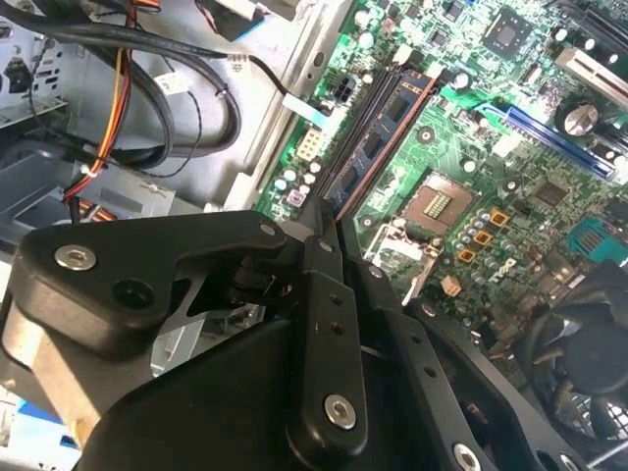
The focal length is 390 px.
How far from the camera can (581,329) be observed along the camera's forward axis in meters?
0.247

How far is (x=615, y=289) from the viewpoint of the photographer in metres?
0.238

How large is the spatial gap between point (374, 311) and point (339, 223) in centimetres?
5.4

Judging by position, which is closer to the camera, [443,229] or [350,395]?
[350,395]

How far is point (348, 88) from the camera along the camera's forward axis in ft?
0.797

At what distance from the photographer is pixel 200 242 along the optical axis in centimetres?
9.0

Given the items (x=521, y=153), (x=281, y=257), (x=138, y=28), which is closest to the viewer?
(x=281, y=257)

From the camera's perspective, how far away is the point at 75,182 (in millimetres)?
234

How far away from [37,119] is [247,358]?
237 mm

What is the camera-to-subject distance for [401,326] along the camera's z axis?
0.094 meters

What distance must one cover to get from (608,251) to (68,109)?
390 mm

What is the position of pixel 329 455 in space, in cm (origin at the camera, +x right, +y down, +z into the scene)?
(0.2, 3.3, 5.7)

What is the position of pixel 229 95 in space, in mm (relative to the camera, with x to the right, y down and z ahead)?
(-56, -92, 255)

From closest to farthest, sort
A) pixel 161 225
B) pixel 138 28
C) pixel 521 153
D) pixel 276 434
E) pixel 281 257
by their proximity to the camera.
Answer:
pixel 276 434, pixel 161 225, pixel 281 257, pixel 138 28, pixel 521 153

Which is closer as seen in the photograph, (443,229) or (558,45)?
(558,45)

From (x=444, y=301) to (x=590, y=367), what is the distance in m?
0.118

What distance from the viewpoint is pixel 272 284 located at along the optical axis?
110mm

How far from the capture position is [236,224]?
106 millimetres

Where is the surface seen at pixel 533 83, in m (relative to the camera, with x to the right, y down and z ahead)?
(0.139, -0.096, 0.243)

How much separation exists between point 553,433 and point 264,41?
24.8 centimetres

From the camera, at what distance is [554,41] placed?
23.1 centimetres

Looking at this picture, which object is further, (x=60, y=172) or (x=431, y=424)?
(x=60, y=172)

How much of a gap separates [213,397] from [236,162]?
0.798 ft
